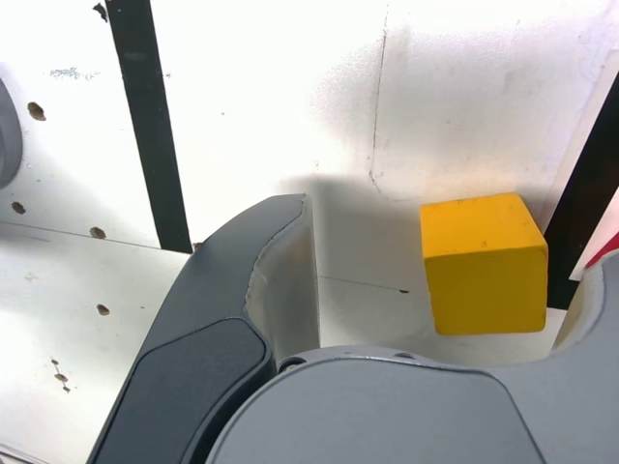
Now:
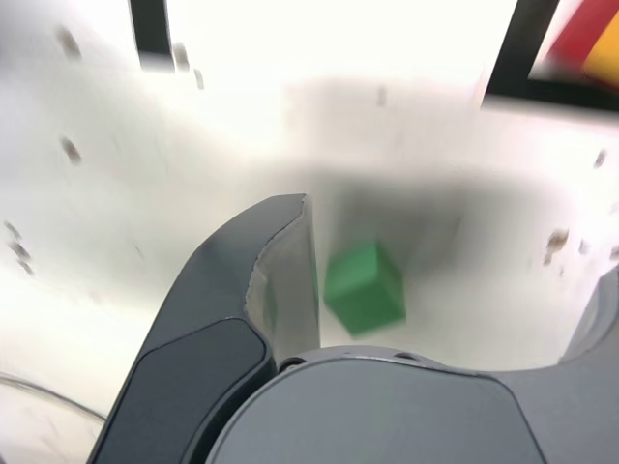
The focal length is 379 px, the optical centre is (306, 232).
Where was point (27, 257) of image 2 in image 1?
[66, 380]
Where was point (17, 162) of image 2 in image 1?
[53, 311]
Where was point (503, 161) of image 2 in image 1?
[537, 351]
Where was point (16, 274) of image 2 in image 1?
[55, 390]
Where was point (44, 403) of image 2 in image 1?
out of view
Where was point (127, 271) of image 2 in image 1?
hidden
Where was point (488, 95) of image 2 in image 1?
hidden
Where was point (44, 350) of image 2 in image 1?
[81, 449]
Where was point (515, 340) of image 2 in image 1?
out of view
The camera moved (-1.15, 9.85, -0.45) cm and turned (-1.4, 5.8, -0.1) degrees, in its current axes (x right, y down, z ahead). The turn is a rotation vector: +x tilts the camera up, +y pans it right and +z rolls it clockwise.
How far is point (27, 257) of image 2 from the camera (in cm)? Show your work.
Same point in image 1: (66, 380)
Lens distortion: small
Without the rotation = (66, 380) rotated by (1.4, -5.8, 0.1) degrees = (11, 379)
Disparity in y = 379 - 257 = 122 px
Pixels from centre = 379 - 232 = 147 px
Depth = (focal length * move down - pixels from centre * move ahead) / disparity = (379 * 9.85 - 147 * (-0.45)) / 122 = (3733.15 - (-66.15)) / 122 = 3799.3 / 122 = 31.1 cm
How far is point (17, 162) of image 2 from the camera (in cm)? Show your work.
Same point in image 1: (53, 311)
Lens distortion: small
Without the rotation = (53, 311) rotated by (1.4, -5.8, 0.1) degrees = (-5, 307)
Disparity in y = 307 - 162 = 145 px
Pixels from centre = 307 - 232 = 75 px
Depth = (focal length * move down - pixels from centre * move ahead) / disparity = (379 * 9.85 - 75 * (-0.45)) / 145 = (3733.15 - (-33.75)) / 145 = 3766.9 / 145 = 26.0 cm
